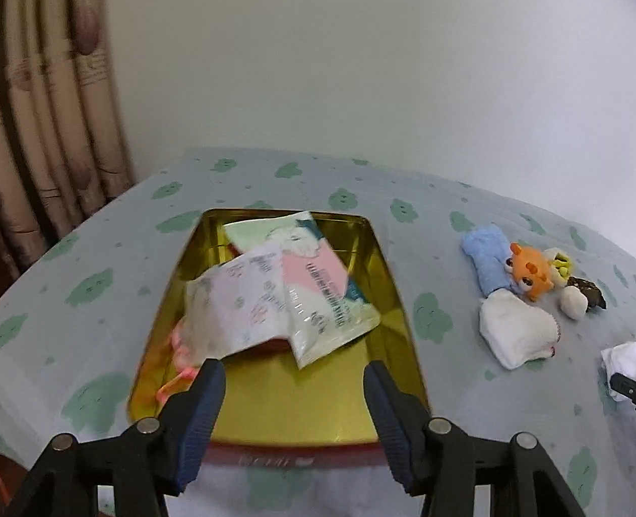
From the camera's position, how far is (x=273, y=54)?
49.0 centimetres

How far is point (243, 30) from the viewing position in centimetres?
46.6

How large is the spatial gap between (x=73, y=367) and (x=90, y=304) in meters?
0.08

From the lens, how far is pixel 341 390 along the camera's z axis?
22.1 centimetres

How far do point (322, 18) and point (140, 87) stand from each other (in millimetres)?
452

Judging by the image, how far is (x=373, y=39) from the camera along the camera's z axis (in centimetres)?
43.7

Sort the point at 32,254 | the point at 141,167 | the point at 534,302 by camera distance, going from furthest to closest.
1. the point at 141,167
2. the point at 32,254
3. the point at 534,302

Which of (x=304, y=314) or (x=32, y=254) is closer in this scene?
(x=304, y=314)

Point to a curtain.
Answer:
(22, 101)

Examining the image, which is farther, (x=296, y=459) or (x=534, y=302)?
(x=534, y=302)

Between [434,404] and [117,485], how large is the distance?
0.738ft

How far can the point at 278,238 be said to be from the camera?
26.4 centimetres

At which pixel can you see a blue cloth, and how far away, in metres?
(486, 257), 0.336 metres

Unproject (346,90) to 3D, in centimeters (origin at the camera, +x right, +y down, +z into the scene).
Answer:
(5.8, -30.9, 51.0)

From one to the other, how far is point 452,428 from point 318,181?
46.8 cm

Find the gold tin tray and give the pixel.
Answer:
[387,283]

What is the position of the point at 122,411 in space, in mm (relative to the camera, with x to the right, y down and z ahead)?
(-142, 111, 174)

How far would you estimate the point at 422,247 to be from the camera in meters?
0.38

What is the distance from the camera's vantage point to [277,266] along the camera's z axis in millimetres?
236

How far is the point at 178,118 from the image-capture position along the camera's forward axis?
2.012ft
